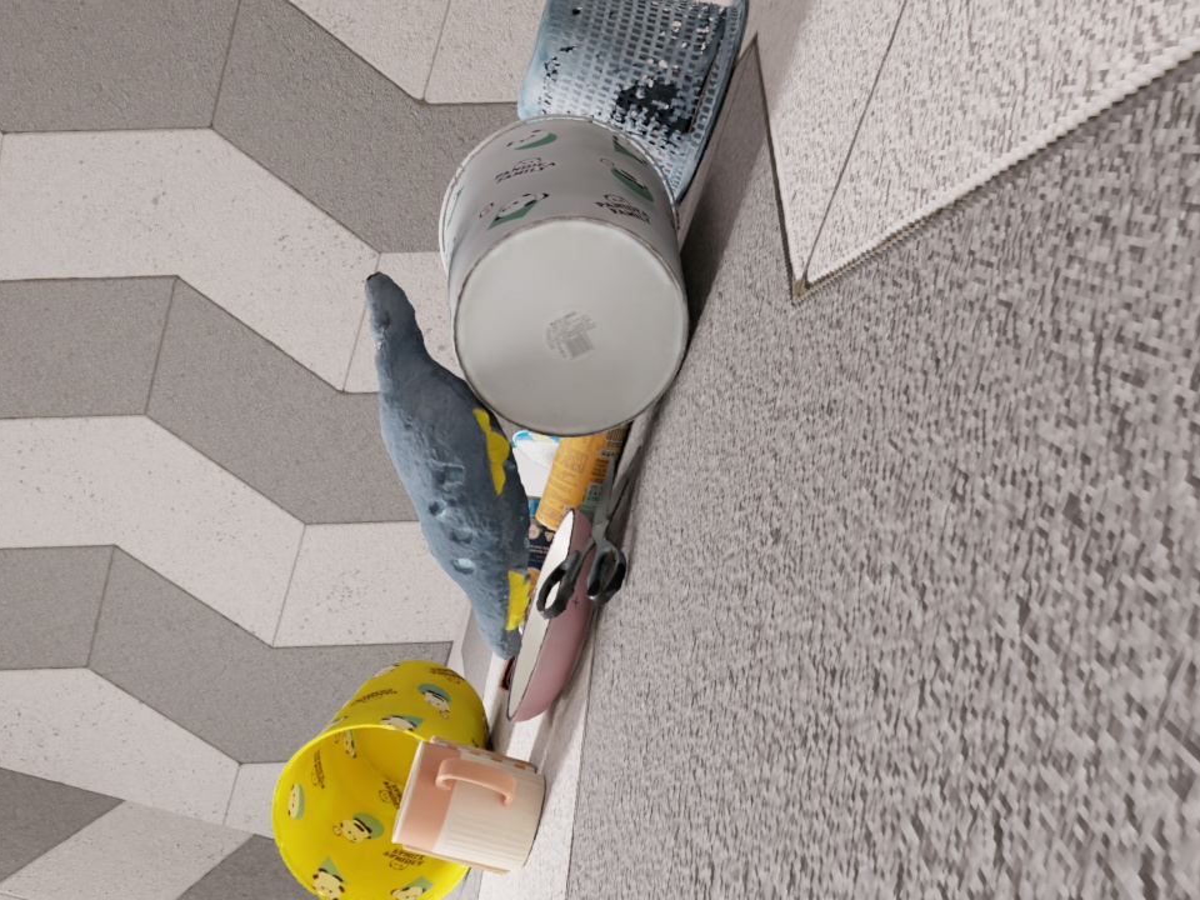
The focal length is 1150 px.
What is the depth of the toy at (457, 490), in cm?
94.4
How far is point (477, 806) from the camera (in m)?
0.879
